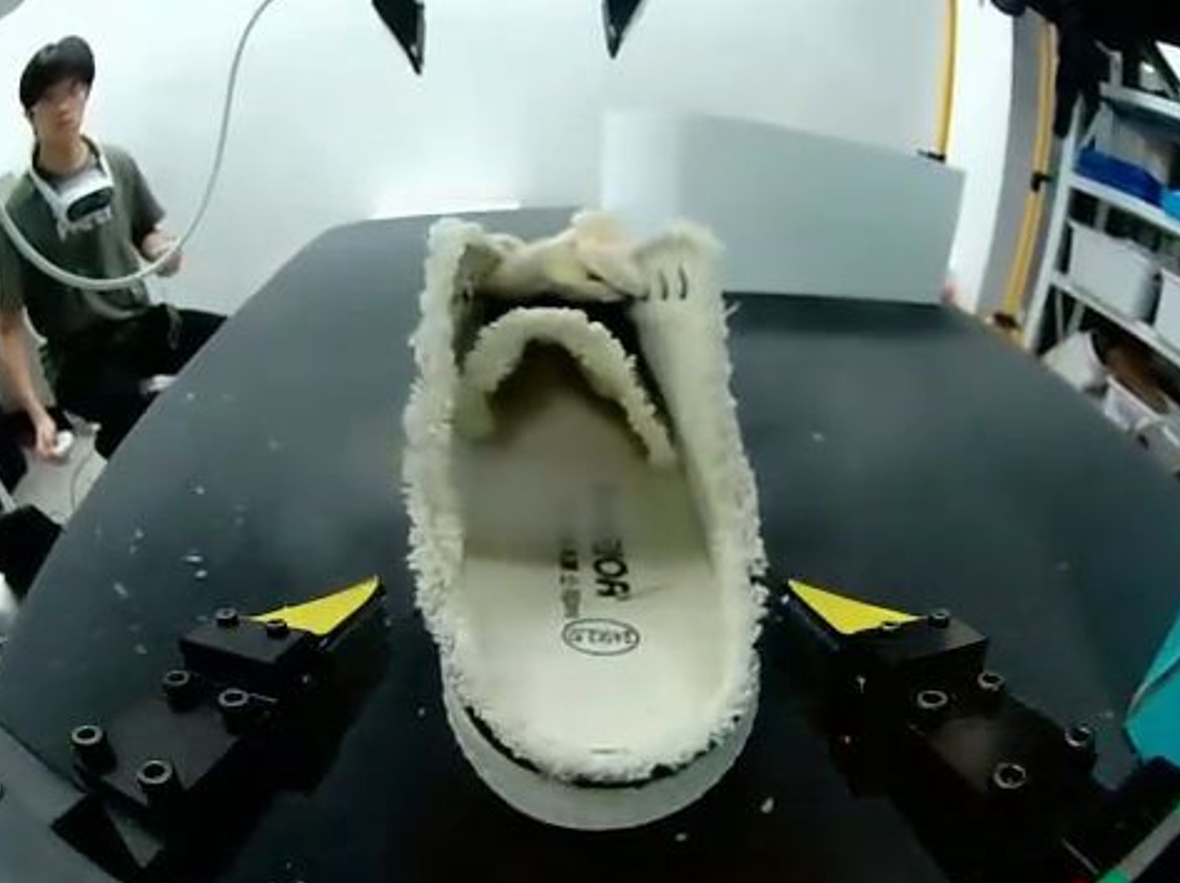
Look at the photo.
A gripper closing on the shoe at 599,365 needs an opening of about 0.07 m.
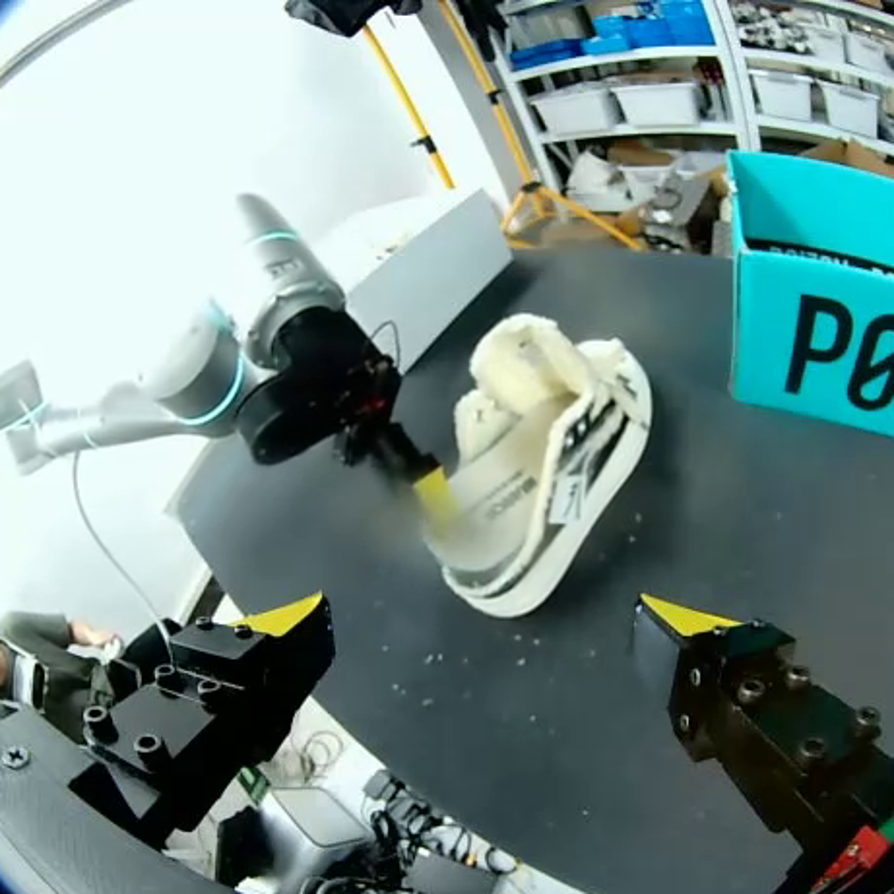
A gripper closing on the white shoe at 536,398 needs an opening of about 0.12 m.
